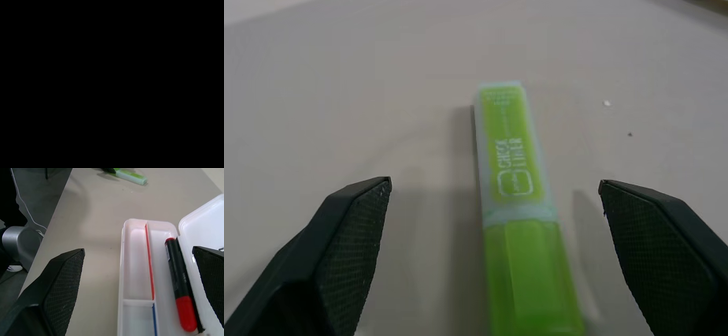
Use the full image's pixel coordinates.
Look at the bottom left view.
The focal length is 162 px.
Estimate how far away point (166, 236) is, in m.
0.274
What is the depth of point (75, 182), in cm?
37.7
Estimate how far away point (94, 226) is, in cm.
27.9
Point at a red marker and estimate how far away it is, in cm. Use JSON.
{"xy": [180, 288], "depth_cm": 19.8}
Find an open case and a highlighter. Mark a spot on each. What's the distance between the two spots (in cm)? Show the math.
Open case: pixel (169, 276), depth: about 22.2 cm
Highlighter: pixel (129, 175), depth: about 39.2 cm
Difference across the image: about 21.2 cm
Depth difference = 39.2 - 22.2 = 17.0 cm
Straight-line distance = sqrt(difference across the image^2 + depth difference^2) = sqrt(21.2^2 + 17.0^2) = 27.2 cm
